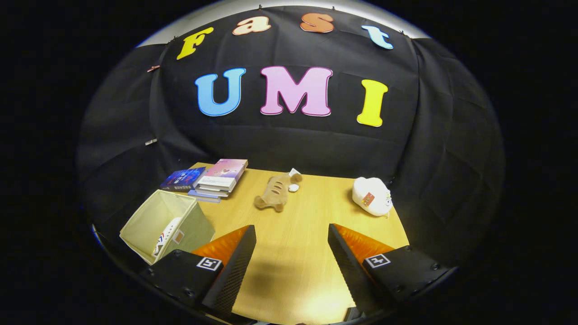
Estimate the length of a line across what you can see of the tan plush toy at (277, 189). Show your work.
Actual size ≈ 10.0 cm
Edge pixels: (267, 182), (287, 197)
Apparent size = √((287 − 267)² + (197 − 182)²) = 25 px
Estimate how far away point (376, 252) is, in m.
0.079
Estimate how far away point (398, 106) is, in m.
0.597
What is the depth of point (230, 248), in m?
0.093
